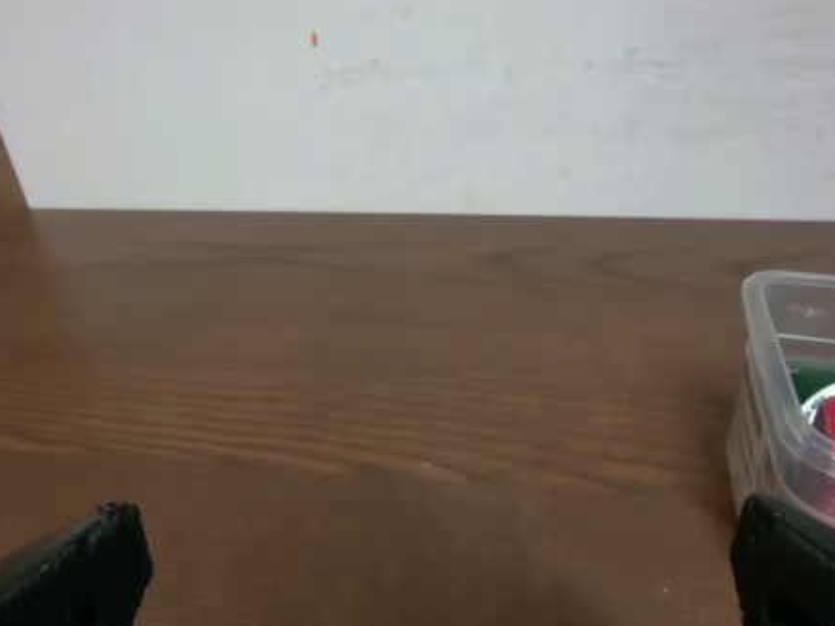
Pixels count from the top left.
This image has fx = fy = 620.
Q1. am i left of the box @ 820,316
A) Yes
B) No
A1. A)

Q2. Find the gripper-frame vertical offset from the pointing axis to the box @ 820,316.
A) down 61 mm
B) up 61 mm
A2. A)

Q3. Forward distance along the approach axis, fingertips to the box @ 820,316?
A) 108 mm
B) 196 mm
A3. B)

